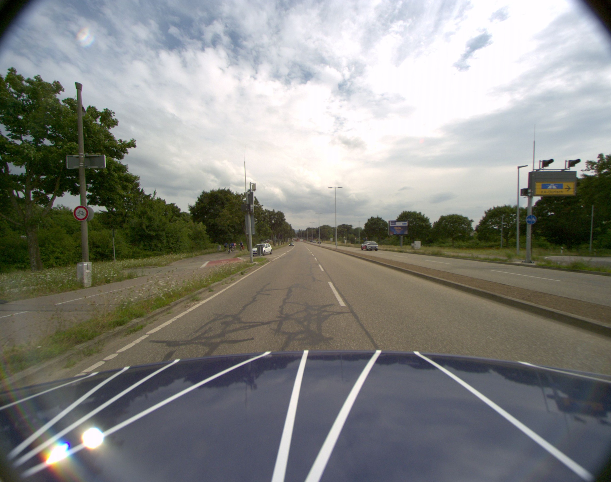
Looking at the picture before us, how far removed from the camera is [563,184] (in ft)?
43.0

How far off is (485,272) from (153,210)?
2892 cm

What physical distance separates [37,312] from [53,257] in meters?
16.2

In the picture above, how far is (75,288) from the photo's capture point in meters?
7.19

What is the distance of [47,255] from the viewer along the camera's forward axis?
15340 mm

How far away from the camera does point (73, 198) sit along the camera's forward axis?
48.7ft

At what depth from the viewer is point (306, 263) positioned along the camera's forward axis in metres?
15.8

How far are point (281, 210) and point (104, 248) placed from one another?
42.5 m

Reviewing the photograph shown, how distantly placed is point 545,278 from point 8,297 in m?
19.4

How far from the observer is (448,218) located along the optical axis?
2424 inches

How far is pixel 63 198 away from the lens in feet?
44.8

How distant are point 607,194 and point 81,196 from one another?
136ft

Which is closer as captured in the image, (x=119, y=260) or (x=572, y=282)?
(x=572, y=282)

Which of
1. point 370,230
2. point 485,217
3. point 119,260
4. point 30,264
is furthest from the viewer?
point 370,230

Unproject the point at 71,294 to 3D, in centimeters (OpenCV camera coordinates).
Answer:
(-749, 164, 684)

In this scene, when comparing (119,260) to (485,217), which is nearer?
(119,260)

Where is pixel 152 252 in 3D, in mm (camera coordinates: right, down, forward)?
(-16370, 965, 22793)

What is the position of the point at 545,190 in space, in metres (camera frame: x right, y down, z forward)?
(14.61, -3.24, 13.14)

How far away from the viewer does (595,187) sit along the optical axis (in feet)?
62.6

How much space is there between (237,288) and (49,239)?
58.1ft

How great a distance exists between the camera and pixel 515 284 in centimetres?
818

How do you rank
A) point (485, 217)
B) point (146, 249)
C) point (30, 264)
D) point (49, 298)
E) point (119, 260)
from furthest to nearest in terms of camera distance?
point (485, 217) → point (146, 249) → point (119, 260) → point (30, 264) → point (49, 298)

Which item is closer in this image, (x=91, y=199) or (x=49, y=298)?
(x=49, y=298)
